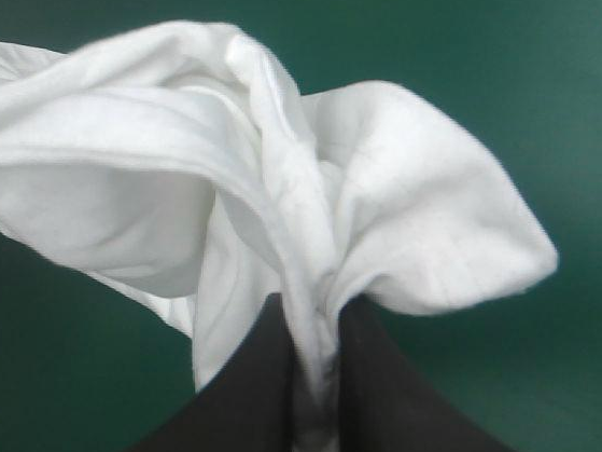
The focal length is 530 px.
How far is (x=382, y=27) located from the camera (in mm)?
275

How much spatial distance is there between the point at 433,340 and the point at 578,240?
0.077m

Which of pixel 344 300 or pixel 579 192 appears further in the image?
pixel 579 192

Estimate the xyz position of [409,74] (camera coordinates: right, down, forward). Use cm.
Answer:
(5.5, -7.7, 26.6)

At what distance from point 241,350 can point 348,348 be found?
0.019m

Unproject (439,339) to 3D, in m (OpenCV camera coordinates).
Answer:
(0.064, 0.052, 0.249)

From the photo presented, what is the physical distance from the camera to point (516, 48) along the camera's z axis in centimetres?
23.9

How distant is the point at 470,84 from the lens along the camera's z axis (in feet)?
0.819

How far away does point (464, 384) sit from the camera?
243mm

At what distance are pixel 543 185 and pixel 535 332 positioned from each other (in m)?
0.063

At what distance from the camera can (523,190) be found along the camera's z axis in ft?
0.770

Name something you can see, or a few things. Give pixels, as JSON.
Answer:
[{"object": "cover", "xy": [433, 190]}, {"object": "T-shirt", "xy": [129, 173]}]

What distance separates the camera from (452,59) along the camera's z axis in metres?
0.255

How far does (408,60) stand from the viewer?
0.267 metres

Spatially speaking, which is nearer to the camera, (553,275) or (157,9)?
(553,275)

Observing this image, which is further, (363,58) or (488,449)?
(363,58)

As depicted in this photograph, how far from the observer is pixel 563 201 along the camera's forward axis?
0.226m

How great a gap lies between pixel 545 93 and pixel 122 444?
1.031ft
